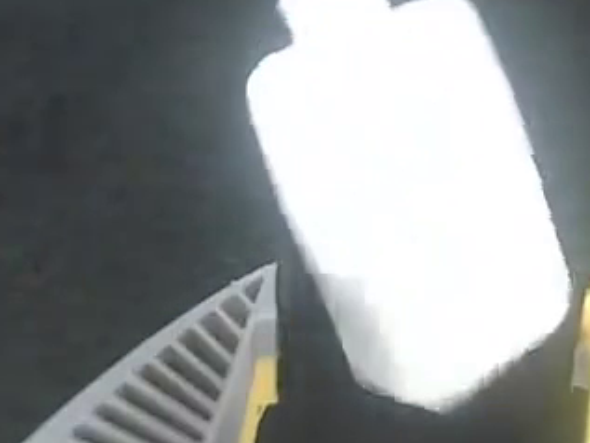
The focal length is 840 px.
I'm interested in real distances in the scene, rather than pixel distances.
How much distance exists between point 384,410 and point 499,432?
2.0 cm

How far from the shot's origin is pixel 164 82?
0.365 feet

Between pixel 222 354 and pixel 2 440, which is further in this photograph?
pixel 2 440

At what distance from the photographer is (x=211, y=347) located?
0.110 m

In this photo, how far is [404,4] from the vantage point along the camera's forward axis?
108 mm

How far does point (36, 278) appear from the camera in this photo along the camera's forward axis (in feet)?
0.398

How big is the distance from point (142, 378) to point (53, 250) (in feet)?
0.087

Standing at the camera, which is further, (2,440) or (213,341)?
(2,440)

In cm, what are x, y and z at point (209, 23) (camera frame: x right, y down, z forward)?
(-1.1, -2.5, 10.9)

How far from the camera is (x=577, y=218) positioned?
123 mm

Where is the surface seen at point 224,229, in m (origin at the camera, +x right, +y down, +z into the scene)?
(-0.010, 0.001, 0.120)

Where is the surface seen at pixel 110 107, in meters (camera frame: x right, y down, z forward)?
(-0.024, -0.015, 0.112)

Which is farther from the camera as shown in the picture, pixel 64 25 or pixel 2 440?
pixel 2 440

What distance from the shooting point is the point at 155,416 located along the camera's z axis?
0.324ft

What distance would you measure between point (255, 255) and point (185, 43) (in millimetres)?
31

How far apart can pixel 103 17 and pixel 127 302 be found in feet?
0.132

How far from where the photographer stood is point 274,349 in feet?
0.382

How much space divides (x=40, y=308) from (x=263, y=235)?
33 mm

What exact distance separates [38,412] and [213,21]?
63mm

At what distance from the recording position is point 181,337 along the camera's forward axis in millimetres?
111

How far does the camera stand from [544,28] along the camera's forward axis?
11.1 centimetres
